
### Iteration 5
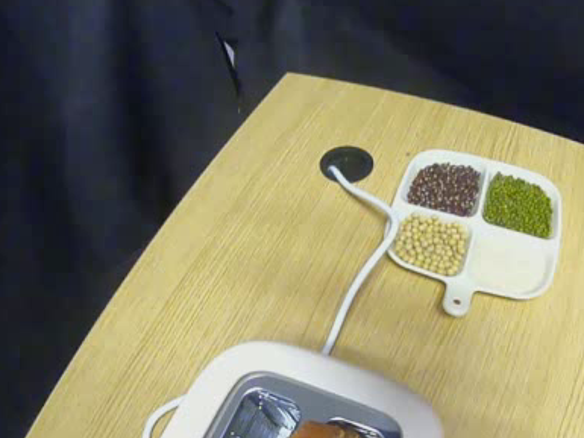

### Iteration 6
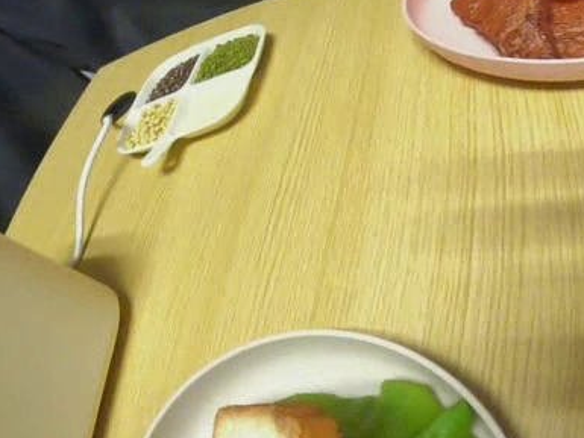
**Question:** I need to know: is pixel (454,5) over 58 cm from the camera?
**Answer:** No.

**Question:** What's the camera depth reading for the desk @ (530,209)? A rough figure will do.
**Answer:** Approx. 23 cm.

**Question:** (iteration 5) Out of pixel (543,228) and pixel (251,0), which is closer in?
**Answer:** Pixel (543,228).

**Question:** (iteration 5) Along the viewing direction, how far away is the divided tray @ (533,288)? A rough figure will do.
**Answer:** Approx. 38 cm.

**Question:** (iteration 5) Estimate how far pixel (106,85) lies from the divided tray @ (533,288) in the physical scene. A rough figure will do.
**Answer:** Approx. 69 cm.

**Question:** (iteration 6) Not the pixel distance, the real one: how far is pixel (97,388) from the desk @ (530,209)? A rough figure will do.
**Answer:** Approx. 28 cm.

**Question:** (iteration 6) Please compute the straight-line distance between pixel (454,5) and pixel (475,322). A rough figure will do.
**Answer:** Approx. 27 cm.

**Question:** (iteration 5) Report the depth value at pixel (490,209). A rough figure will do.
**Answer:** Approx. 43 cm.

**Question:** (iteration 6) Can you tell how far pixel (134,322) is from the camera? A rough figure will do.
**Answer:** Approx. 33 cm.

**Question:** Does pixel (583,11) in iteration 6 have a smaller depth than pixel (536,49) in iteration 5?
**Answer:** Yes.

